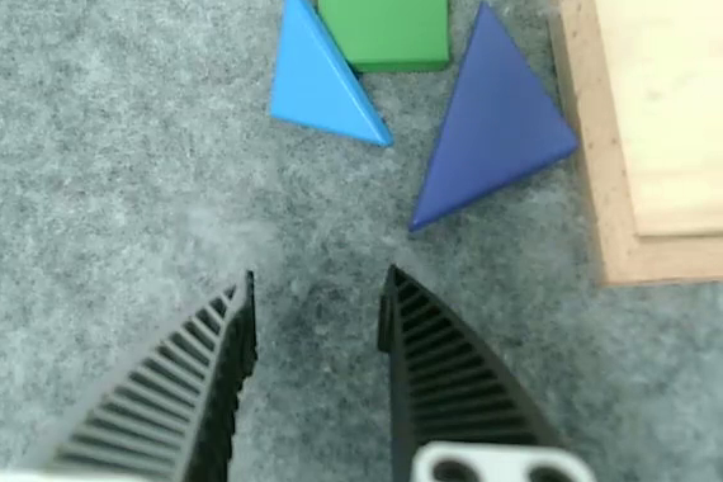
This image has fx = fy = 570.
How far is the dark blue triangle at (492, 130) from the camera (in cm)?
14.4
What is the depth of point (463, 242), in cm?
15.0
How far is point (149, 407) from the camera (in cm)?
9.4
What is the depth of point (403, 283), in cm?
12.4
